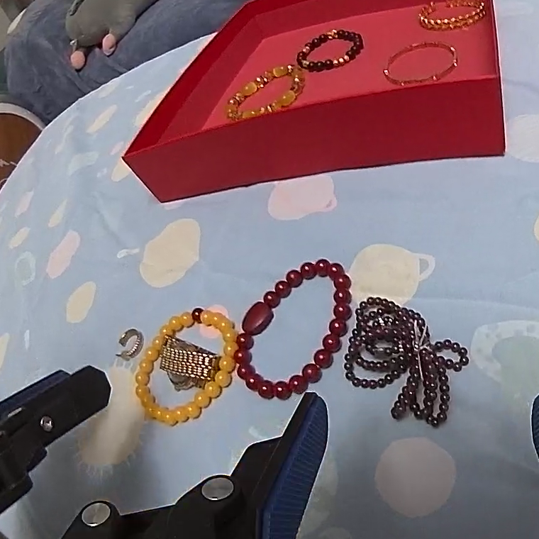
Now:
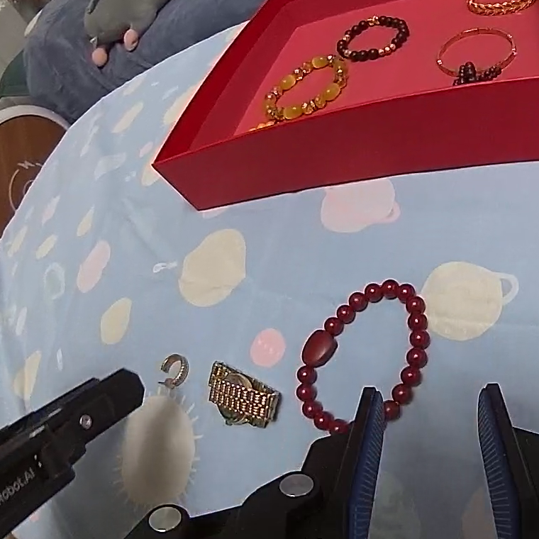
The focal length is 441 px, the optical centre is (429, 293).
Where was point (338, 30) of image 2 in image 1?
[300, 42]
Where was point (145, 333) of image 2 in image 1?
[106, 312]
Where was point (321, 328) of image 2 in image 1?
[260, 300]
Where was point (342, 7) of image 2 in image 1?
[307, 20]
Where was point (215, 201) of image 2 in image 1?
[177, 194]
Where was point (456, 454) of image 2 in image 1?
[371, 413]
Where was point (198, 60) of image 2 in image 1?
[170, 67]
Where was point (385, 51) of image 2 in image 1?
[339, 62]
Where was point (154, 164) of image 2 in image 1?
[123, 159]
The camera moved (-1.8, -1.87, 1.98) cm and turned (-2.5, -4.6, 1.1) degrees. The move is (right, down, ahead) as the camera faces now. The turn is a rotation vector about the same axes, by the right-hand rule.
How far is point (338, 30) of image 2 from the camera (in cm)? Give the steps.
Same point in image 1: (300, 42)
Lens distortion: too large to triangulate
Depth ≈ 33.8 cm
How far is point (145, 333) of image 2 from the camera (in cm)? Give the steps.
Same point in image 1: (106, 312)
Lens distortion: too large to triangulate
Depth ≈ 22.4 cm
